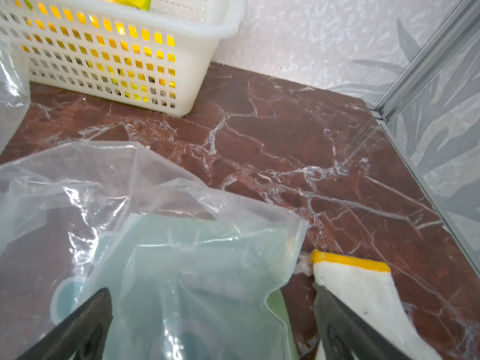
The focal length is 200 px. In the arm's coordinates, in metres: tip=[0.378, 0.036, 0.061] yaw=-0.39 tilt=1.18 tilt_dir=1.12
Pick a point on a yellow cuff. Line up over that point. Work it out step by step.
Yellow cuff: pixel (352, 261)
Spot straight below the gripper: (200, 318)
Error right in the image ≈ 0.125 m
Error up in the image ≈ 0.041 m
Image right, in the arm's axes = (cos(yaw), sin(yaw)) = (cos(-0.39), sin(-0.39)) = (0.925, -0.380)
Image up, in the arm's axes = (-sin(yaw), cos(yaw)) = (0.380, 0.925)
Move = error right · image right + error up · image up = 0.125 · (0.925, -0.380) + 0.041 · (0.380, 0.925) = (0.131, -0.010) m
Target = tip + move = (0.378, 0.036) + (0.131, -0.010) = (0.509, 0.026) m
Length of the move = √(0.131² + (-0.010)²) = 0.131 m
Lined up to begin with (within 0.02 m)? 0.131 ≥ 0.02, so no
